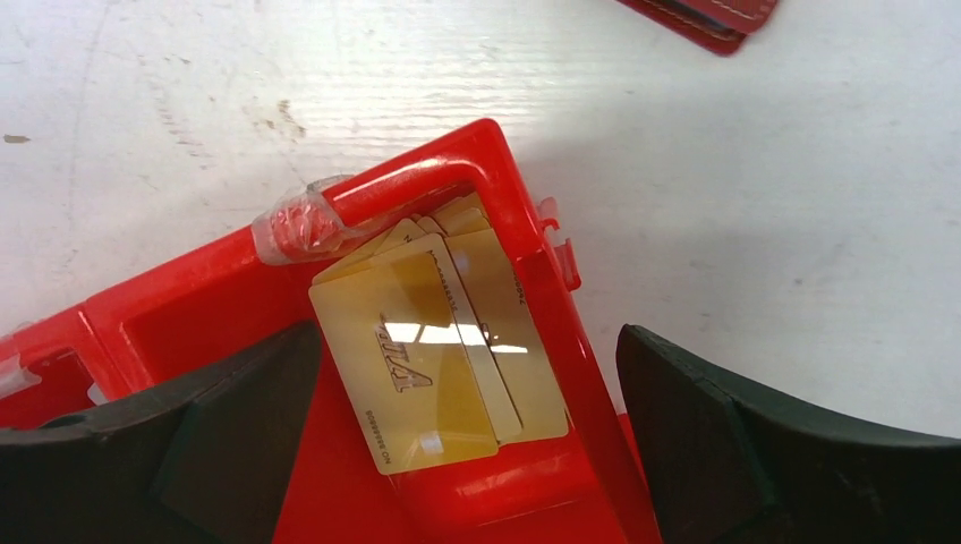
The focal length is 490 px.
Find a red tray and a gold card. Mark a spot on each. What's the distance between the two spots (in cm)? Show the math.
Red tray: pixel (559, 490), depth ≈ 19.7 cm
Gold card: pixel (382, 305), depth ≈ 14.7 cm
Offset across the image ≈ 9.9 cm
Depth offset = 19.7 − 14.7 = 5.0 cm
Distance = √(offset across the image² + depth offset²) = √(9.9² + 5.0²) = 11.1 cm
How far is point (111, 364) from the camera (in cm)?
13.0
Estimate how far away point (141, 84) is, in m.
0.195
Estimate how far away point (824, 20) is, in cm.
15.5
